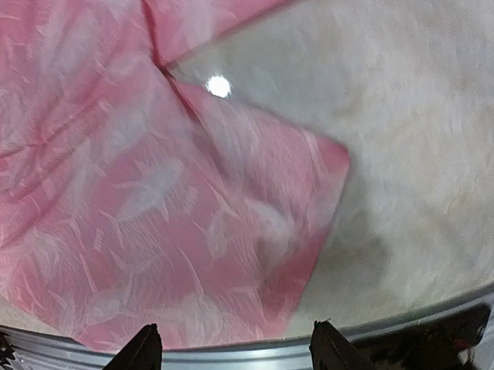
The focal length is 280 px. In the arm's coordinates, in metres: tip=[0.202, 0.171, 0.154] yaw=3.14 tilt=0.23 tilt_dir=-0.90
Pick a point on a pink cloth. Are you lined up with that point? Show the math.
Pink cloth: at (138, 200)
Going straight down, the gripper lands at: (259, 213)
Gap right in the picture ≈ -0.111 m
Gap up in the picture ≈ 0.010 m
Picture right, in the arm's axes = (cos(yaw), sin(yaw)) = (cos(3.14), sin(3.14)) = (-1.000, 0.002)
Picture up, in the arm's axes = (-sin(yaw), cos(yaw)) = (-0.002, -1.000)
Move = gap right × picture right + gap up × picture up = -0.111 × (-1.000, 0.002) + 0.010 × (-0.002, -1.000) = (0.111, -0.010) m
New position = tip + move = (0.202, 0.171) + (0.111, -0.010) = (0.313, 0.161) m
Length of the move = √(0.111² + (-0.010)²) = 0.111 m
Lined up (within 0.02 m)? 0.111 ≥ 0.02, so no
